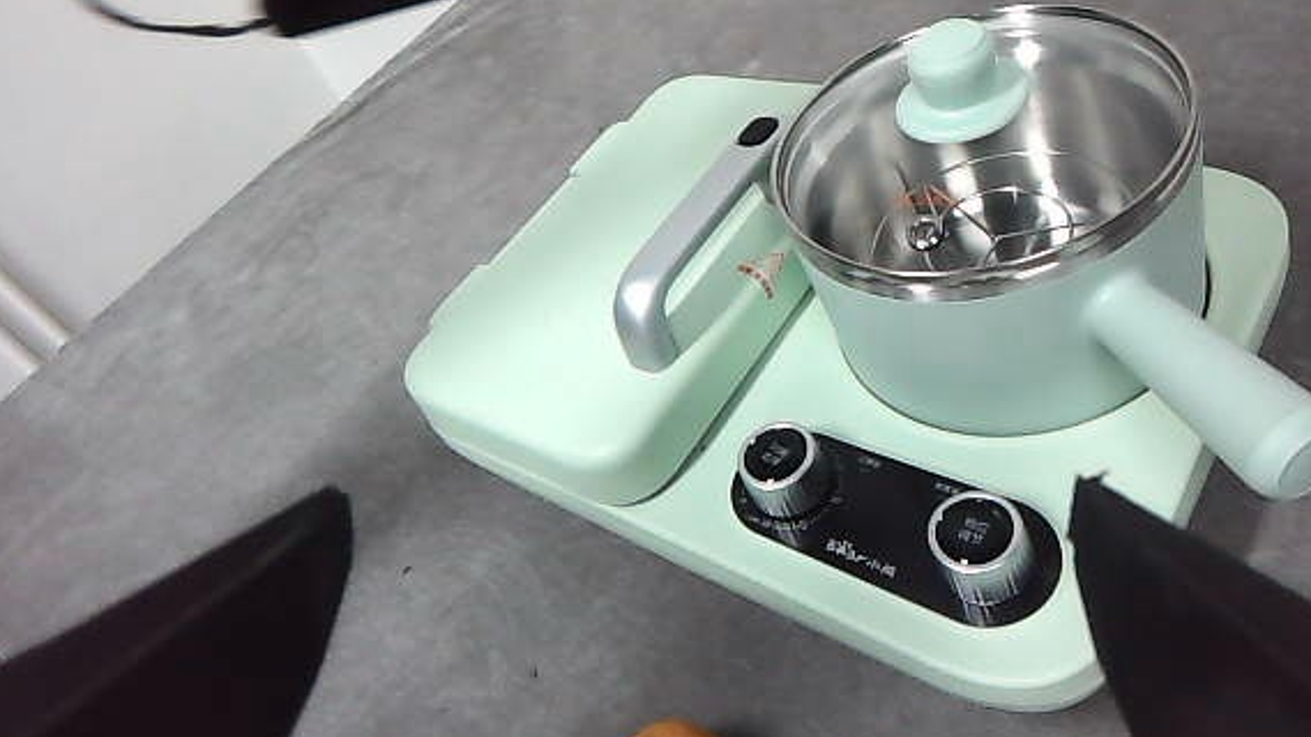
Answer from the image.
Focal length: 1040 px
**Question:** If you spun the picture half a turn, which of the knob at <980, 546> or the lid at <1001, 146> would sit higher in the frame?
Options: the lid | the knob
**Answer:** the knob

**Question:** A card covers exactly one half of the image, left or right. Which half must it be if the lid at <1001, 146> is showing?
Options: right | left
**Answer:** left

